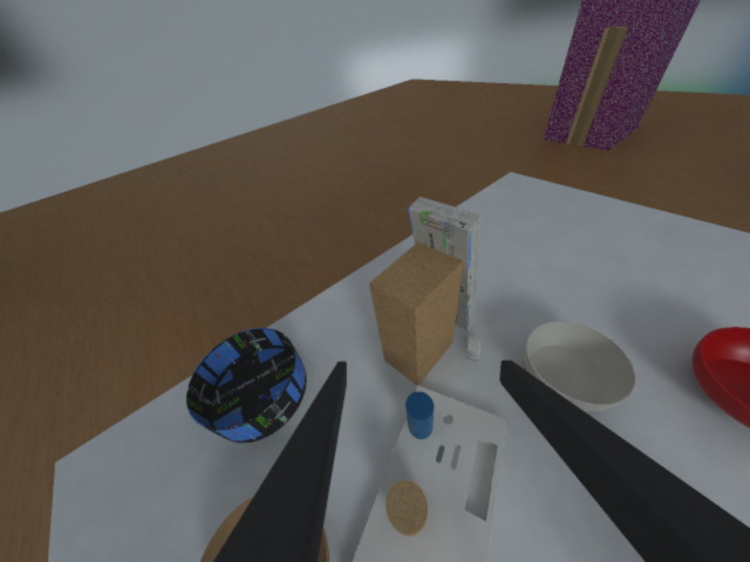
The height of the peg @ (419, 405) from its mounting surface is 6.2 centimetres.
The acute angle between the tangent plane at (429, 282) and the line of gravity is 89 deg.
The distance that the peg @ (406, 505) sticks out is 3.4 centimetres.
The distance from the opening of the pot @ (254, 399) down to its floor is 5.2 centimetres.
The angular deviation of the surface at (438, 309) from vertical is 0 deg.
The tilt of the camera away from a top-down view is 46 deg.
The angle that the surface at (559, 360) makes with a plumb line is 90 deg.
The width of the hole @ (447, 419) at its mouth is 1.2 centimetres.
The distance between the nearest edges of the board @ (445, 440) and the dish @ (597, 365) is 5.5 centimetres.
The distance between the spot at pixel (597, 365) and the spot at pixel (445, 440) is 22.4 centimetres.
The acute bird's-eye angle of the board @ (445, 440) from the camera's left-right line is 64 deg.
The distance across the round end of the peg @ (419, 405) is 2.9 centimetres.
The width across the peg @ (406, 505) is 3.8 centimetres.
